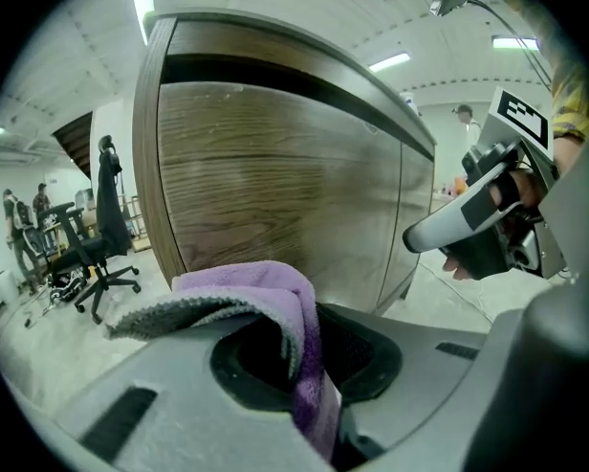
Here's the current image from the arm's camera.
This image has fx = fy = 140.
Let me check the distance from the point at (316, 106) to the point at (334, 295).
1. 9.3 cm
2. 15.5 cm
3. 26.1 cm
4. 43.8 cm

3.

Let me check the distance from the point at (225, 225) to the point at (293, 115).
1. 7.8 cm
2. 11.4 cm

2.

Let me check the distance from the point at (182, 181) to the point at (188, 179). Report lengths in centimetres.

0.5 cm

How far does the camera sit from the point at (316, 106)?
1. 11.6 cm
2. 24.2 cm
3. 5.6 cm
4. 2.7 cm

1.

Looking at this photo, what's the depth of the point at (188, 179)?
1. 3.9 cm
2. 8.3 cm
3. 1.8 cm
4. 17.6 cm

2.

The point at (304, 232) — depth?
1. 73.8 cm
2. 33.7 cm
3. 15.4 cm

3.

